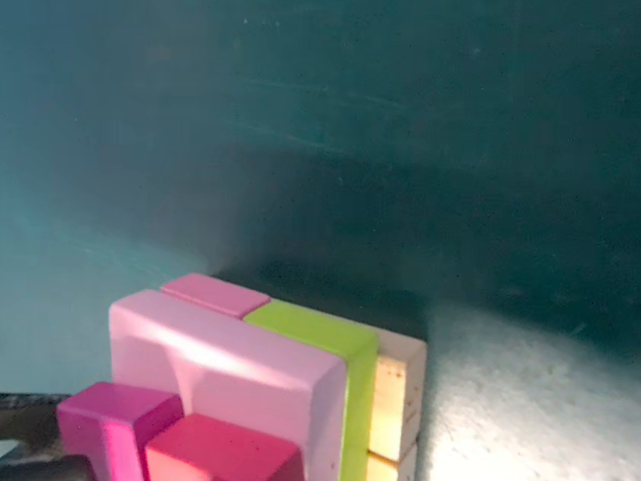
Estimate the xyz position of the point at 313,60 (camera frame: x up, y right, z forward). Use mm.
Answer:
(43, -3, 133)

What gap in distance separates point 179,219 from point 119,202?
0.031 meters

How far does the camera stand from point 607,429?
11.6 centimetres

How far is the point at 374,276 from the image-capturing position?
0.136 meters

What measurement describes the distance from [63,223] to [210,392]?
0.429 feet

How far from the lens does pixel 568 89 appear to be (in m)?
0.108

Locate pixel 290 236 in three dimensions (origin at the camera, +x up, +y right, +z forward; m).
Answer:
(0.001, -0.010, 0.147)

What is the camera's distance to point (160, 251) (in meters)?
0.175

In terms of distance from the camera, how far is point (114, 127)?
6.92 inches

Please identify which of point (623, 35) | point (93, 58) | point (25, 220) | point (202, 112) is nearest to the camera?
point (623, 35)

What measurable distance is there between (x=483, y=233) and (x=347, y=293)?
3.8cm

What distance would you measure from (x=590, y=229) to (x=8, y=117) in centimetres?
22.0

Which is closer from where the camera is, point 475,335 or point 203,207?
point 475,335

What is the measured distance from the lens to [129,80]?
168mm

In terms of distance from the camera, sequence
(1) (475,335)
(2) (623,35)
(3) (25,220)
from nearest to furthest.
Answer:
(2) (623,35) < (1) (475,335) < (3) (25,220)

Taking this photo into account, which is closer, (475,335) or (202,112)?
(475,335)

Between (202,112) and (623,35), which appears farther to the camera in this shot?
(202,112)

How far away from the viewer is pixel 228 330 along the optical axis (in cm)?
11.5

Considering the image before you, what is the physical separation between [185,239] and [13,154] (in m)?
0.109

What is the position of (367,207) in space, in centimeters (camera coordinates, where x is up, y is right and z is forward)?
(0.8, 1.1, 13.3)

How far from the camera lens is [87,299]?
0.203 metres

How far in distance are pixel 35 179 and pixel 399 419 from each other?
177mm

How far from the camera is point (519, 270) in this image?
119 millimetres
